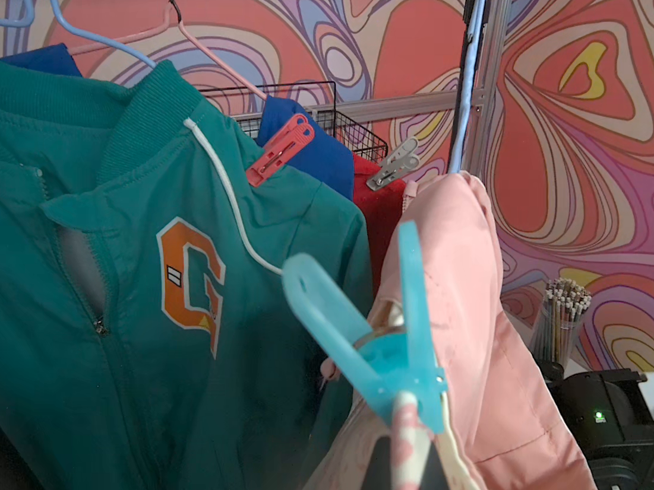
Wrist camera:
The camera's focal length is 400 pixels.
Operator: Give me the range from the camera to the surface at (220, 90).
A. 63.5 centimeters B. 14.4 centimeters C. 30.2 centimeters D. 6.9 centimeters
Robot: A.
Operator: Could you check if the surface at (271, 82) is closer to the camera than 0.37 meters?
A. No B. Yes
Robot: A.
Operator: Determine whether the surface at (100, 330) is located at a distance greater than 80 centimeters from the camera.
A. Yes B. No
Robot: B.
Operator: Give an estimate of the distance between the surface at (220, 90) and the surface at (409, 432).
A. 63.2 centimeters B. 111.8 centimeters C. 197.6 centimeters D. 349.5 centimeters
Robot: A.
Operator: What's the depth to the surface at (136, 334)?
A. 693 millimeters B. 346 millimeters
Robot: B.
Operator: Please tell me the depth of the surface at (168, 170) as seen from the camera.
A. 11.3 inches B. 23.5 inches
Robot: A.
